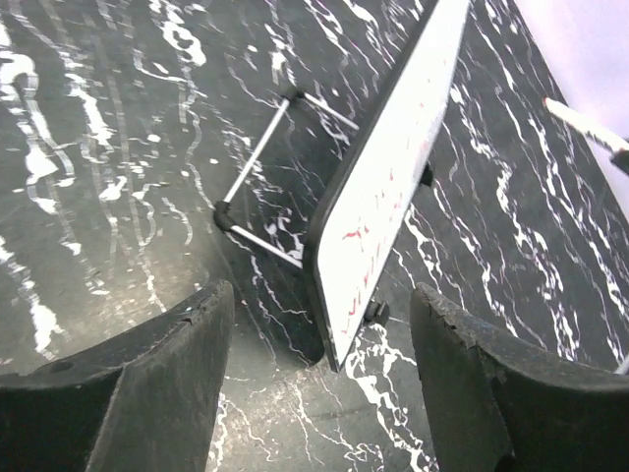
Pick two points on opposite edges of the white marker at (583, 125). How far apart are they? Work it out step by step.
Actual size ≈ 6.8 cm
Edge pixels: (545, 104), (627, 150)
Size in pixels = √((627 − 545)² + (150 − 104)²) = 94 px
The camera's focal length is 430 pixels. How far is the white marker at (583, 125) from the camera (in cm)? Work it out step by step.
Depth = focal length × actual size ÷ size in pixels = 430 × 6.8 ÷ 94 = 31.1 cm
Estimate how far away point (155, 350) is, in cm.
8.4
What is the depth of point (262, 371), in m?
0.33
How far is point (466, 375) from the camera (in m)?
0.09
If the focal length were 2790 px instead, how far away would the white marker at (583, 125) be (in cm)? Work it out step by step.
Depth = focal length × actual size ÷ size in pixels = 2790 × 6.8 ÷ 94 = 201.8 cm
